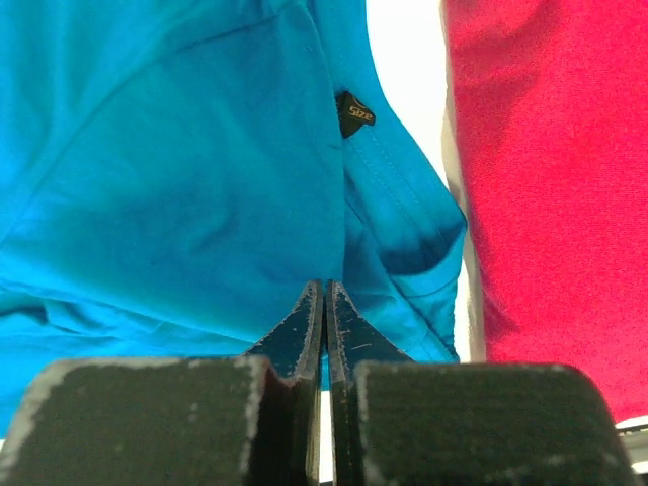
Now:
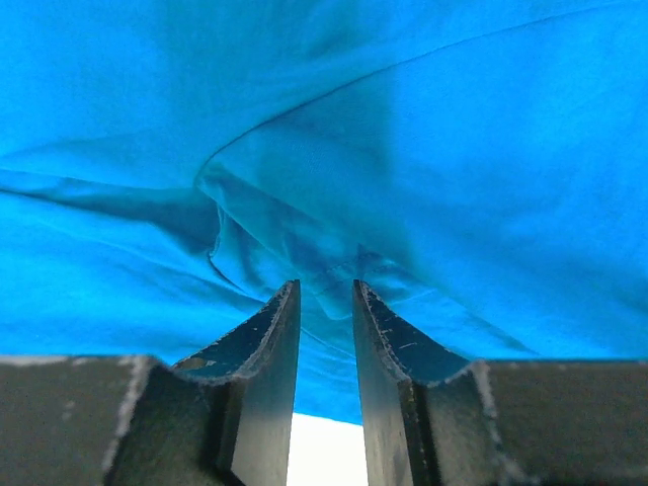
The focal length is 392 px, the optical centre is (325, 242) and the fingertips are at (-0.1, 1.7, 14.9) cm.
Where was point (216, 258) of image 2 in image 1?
[51, 320]
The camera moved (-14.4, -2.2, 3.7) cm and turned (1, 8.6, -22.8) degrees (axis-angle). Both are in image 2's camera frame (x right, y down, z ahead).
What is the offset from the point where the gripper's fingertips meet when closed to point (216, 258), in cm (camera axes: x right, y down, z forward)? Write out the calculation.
Match in image 1: (51, 320)
Lens distortion: small
Without the rotation = (51, 320) rotated by (-1, -8.6, 22.8) degrees = (-59, 198)
Parallax in x = -59 − 216 = -275 px
Pixels from centre = -59 − 325 = -384 px
Depth = (focal length × move right − pixels from centre × move ahead) / parallax = (392 × (-14.4) − (-384) × 3.7) / (-275) = (-5644.8 − (-1420.8)) / (-275) = -4224 / (-275) = 15.4 cm
Right of the camera = (x − centre x) × depth / focal length = (216 − 325) × 15.4 / 392 = -4.3 cm
Down from the camera = (y − centre y) × depth / focal length = (258 − 242) × 15.4 / 392 = 0.6 cm
Offset = (right, down, depth) − fingertips = (-4.3, 0.6, 15.4) − (-0.1, 1.7, 14.9) = (-4.2, -1.1, 0.5) cm
Between the fingers? maybe
